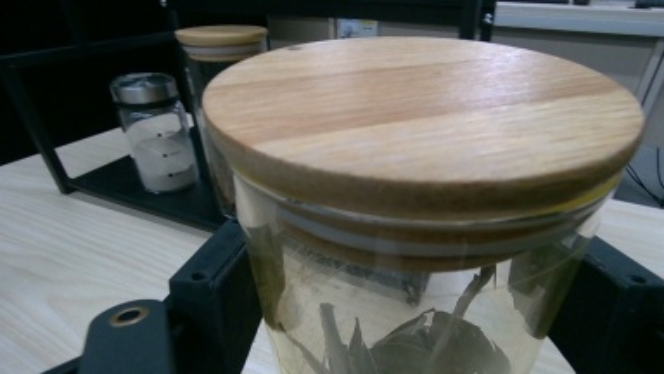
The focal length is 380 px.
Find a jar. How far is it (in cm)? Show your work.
Location: (151, 111)
Edges: (138, 74), (176, 189)
Apparent size = √((176 - 138)² + (189 - 74)²) = 121 px
Physical size ≈ 11.3 cm
Depth = focal length · physical size / apparent size = 380 · 11.3 / 121 = 35.5 cm
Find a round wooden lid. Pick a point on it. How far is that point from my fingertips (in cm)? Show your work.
Where the fingertips would meet: pixel (390, 229), depth ≈ 11.2 cm
Round wooden lid: pixel (415, 128), depth ≈ 5.2 cm
Forward = object depth - fingertip depth = 5.2 - 11.2 = -6.0 cm
Right of the fingertips ≈ -0.1 cm
Down from the fingertips ≈ -1.7 cm
Straight-line distance = √(forward² + right² + down²) = √((-6.0)² + (-0.1)² + (-1.7)²) = 6.2 cm
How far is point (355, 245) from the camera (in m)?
0.048
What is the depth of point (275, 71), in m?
0.074
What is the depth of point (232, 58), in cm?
27.4
